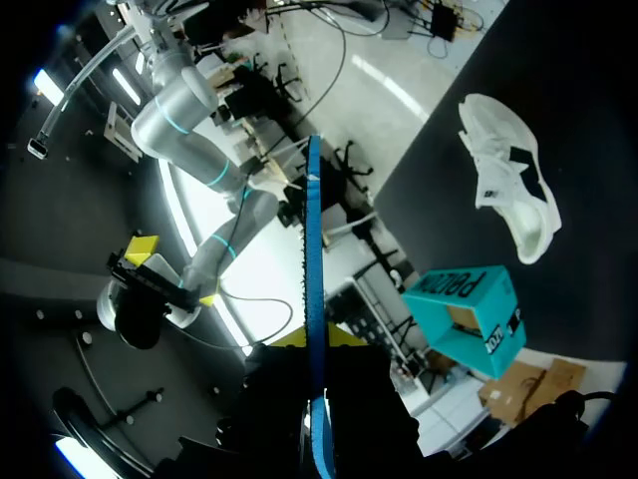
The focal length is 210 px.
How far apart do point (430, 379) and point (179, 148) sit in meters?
3.83

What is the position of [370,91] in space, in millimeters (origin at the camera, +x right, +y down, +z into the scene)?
(404, -1221, 1315)

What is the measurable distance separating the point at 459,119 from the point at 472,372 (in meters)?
3.55

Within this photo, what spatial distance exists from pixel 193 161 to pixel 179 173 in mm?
3943

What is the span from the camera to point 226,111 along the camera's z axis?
246.8 cm

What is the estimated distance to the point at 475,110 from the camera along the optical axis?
0.22 metres

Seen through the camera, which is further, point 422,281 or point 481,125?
point 422,281

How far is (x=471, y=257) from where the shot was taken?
1.604 feet

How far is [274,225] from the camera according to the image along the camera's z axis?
3.12m

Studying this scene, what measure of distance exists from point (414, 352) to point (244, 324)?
2543mm

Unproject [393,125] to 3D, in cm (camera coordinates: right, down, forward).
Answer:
(58.1, -94.2, 139.5)

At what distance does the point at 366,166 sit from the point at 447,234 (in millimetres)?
1843

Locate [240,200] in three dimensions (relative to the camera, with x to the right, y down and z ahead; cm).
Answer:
(-23.0, -13.1, 57.6)

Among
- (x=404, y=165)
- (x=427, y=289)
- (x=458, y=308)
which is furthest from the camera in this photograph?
(x=458, y=308)

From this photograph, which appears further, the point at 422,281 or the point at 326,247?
the point at 326,247

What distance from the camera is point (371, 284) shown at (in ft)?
10.27

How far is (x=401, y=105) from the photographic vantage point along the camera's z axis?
1167mm

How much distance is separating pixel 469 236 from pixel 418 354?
269.3 centimetres

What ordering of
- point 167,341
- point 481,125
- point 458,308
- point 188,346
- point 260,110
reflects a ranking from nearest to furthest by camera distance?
point 481,125, point 458,308, point 167,341, point 188,346, point 260,110

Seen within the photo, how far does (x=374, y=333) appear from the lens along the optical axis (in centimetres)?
262.7

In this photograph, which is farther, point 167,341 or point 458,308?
point 167,341

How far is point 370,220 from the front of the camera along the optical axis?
9.636 ft

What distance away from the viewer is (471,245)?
18.50 inches
